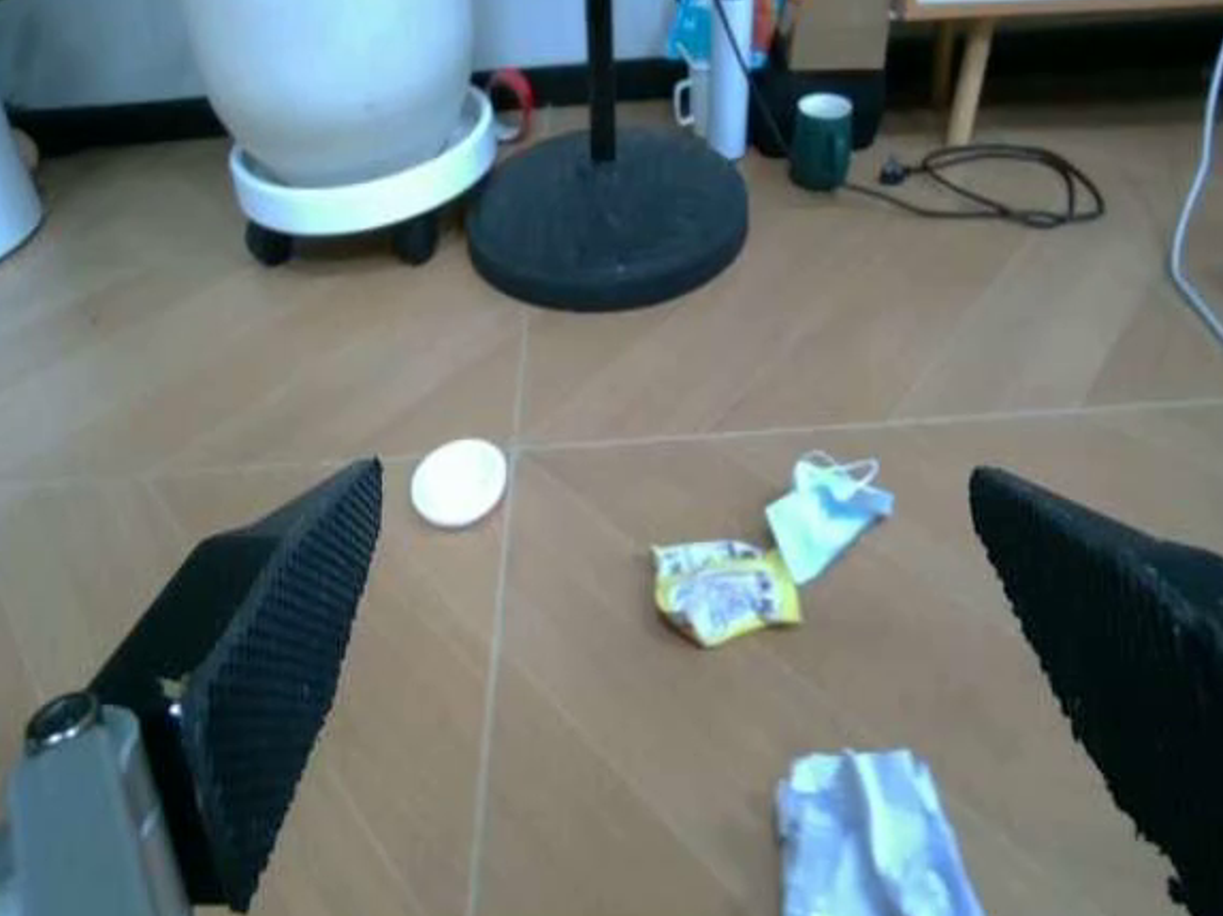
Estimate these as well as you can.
**Question:** Does a 20 centimeters opening suffice to grasp the white disc at column 459, row 479 across its width? (yes/no)
**Answer:** yes

**Question:** Identify the one closer to the camera: the white wad at column 876, row 842 or the pale folded scrap at column 831, row 515.
**Answer:** the white wad

**Question:** Compare the yellow crumpled wrapper at column 726, row 592 with the white disc at column 459, row 479: which one is closer to the camera?
**Answer:** the yellow crumpled wrapper

**Question:** Please determine how far apart the white disc at column 459, row 479 and the pale folded scrap at column 831, row 515 are. Report lengths in centimeters.
**Answer:** 35 centimeters

